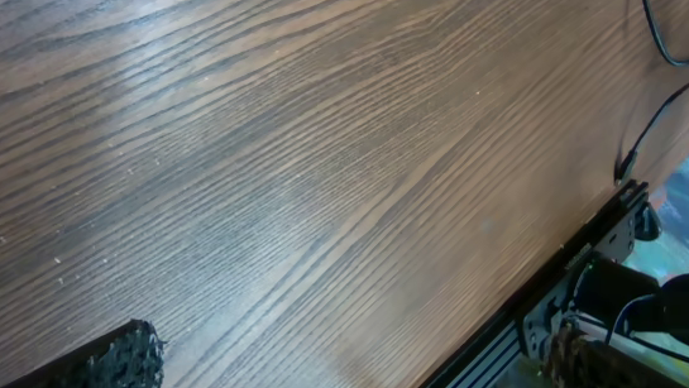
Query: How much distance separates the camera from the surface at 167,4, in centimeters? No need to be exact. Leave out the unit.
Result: 19
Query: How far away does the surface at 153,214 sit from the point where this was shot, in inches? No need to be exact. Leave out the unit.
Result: 9
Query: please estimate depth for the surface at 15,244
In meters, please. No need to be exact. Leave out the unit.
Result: 0.19
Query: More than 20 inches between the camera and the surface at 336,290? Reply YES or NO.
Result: NO.
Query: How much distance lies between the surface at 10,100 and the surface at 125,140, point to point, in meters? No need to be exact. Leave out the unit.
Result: 0.04
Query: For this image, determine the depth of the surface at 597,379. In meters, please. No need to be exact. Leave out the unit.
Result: 0.08
